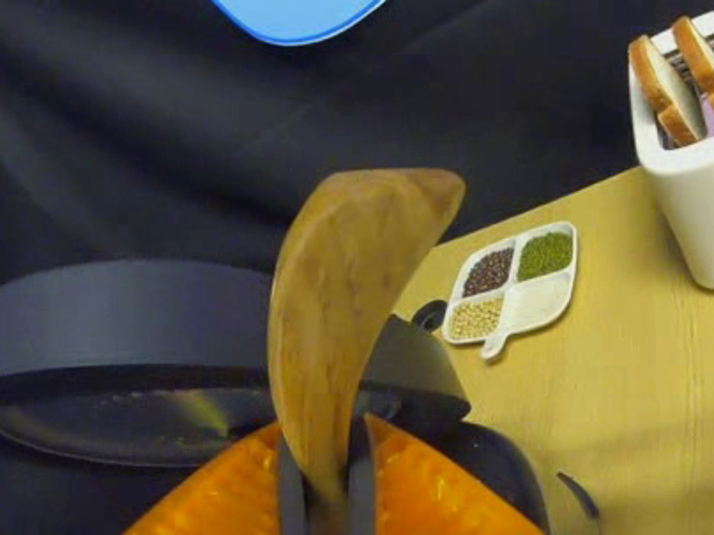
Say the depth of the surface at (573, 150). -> 69.1 cm
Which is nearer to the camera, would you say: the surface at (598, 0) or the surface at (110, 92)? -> the surface at (598, 0)
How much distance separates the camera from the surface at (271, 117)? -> 74.4 cm
